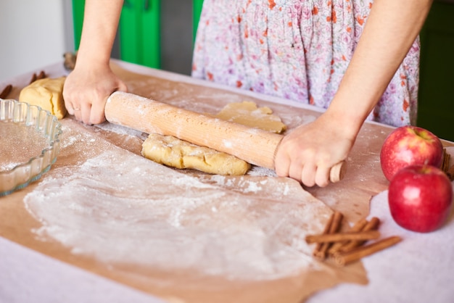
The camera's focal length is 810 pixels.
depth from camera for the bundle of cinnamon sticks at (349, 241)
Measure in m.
Roughly 0.878 m
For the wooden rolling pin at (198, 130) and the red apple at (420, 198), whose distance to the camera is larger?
The wooden rolling pin
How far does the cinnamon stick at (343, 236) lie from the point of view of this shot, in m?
Roughly 0.871 m
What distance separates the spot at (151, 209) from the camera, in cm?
Roughly 92.8 cm
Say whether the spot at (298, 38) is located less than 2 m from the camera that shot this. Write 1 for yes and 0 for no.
1
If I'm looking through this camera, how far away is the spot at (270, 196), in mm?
Roughly 962 mm
